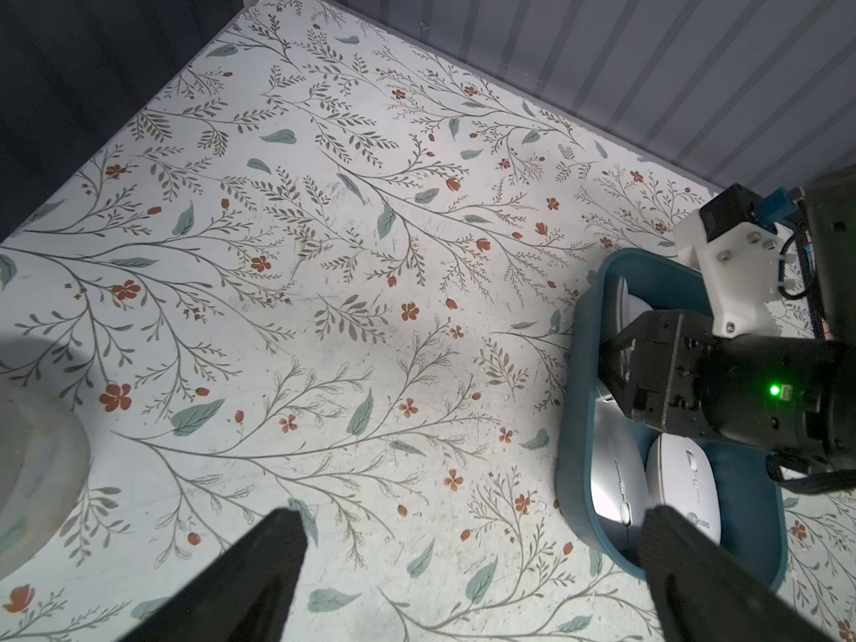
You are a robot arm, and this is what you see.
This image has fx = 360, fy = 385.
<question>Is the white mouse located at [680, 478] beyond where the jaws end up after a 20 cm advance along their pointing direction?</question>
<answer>No.</answer>
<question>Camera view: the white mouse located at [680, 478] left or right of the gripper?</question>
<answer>right</answer>
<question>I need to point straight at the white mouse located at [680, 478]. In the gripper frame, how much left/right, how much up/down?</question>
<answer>Right 17.4 cm and down 15.3 cm.</answer>
